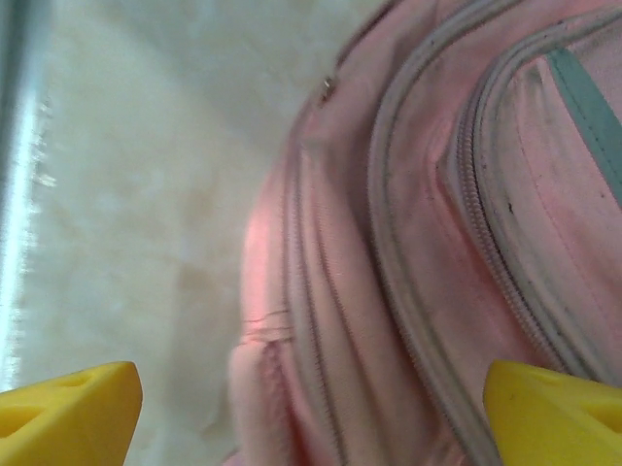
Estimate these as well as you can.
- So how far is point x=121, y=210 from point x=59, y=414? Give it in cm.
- Around 10.4 cm.
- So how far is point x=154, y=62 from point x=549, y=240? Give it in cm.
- Around 17.1 cm.
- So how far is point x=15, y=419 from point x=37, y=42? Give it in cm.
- Around 14.0 cm.
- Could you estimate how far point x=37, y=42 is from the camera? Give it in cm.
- Its depth is about 14.5 cm.
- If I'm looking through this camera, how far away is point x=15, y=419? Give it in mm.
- Approximately 71 mm.
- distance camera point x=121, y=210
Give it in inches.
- 6.1 in.
